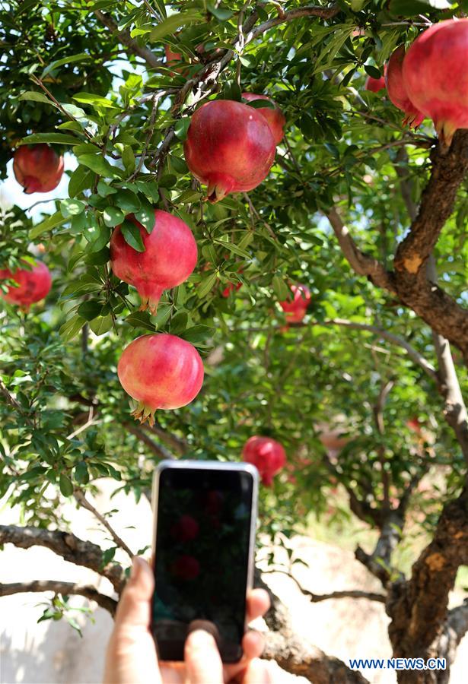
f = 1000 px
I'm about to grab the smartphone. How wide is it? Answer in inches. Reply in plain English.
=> Close to 3.0 inches.
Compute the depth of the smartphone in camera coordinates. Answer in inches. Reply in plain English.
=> The depth is 29.8 inches.
